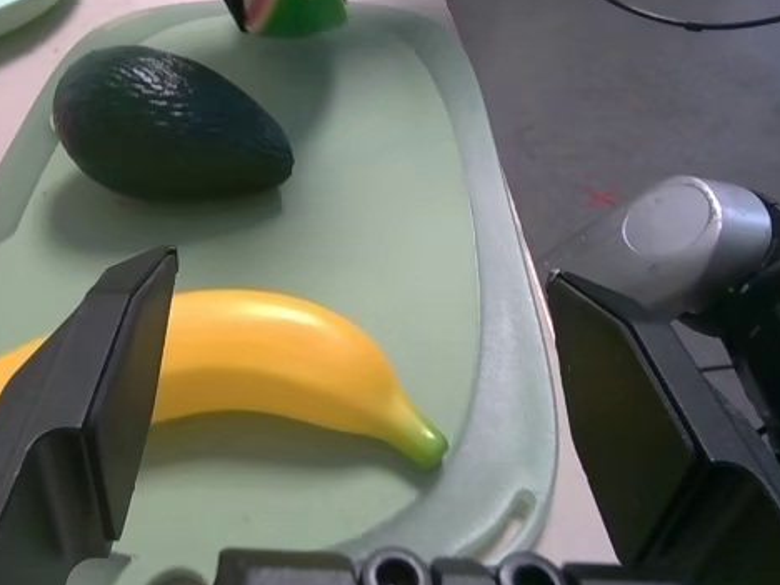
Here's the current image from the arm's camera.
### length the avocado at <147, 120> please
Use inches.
3.7 in.

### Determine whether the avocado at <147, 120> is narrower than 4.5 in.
Yes.

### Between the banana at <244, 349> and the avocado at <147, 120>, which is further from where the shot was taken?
The avocado.

